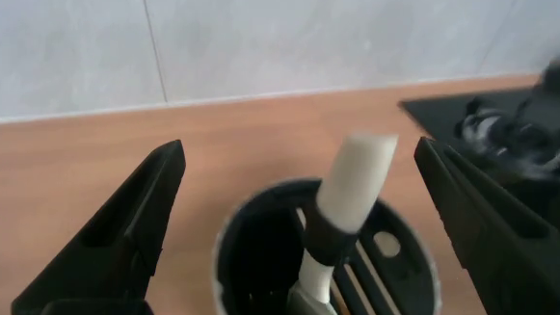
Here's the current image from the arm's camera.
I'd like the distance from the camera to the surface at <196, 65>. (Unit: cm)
Maybe 64.7 cm.

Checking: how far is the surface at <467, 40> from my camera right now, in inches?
Estimated at 31.9 in.

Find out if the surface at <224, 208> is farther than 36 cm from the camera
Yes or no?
Yes.

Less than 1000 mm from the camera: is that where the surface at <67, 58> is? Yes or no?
Yes.

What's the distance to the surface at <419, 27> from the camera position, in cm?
Estimated at 73.9 cm.

